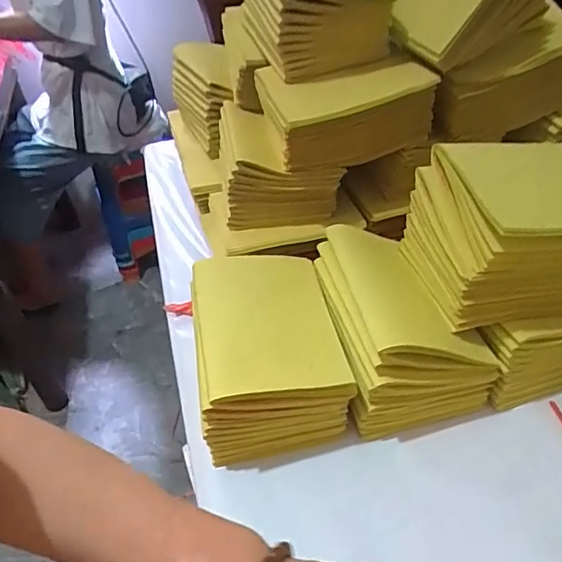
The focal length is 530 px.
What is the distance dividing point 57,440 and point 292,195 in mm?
346

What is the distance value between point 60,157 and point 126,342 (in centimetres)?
66.0

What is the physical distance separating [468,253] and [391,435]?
0.176 metres

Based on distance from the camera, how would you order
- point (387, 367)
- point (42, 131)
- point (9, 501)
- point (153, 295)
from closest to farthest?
point (9, 501) → point (387, 367) → point (42, 131) → point (153, 295)

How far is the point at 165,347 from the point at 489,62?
57.53 inches

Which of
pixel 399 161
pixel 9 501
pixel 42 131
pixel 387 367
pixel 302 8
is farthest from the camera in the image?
pixel 42 131

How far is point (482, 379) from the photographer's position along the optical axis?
17.58 inches

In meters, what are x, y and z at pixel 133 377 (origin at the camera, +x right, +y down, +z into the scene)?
(-0.489, 0.319, 1.740)

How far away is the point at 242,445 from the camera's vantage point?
44.4 centimetres

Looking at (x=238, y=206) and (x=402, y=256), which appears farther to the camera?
(x=238, y=206)

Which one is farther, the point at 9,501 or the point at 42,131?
the point at 42,131

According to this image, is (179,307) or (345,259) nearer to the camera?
(345,259)

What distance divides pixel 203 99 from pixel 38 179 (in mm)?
1260

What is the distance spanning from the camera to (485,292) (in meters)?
0.402

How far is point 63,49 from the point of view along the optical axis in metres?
1.454

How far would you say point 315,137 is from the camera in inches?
20.36

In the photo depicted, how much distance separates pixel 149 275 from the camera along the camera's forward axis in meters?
2.109

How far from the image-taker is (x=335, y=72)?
21.74 inches

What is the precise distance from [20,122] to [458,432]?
70.24 inches

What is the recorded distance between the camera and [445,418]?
0.468 m

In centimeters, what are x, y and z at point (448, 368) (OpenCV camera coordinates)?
(13.5, 7.1, 42.3)

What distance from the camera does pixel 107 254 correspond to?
223.7cm

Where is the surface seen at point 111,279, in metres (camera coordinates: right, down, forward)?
(-0.703, -0.005, 2.176)
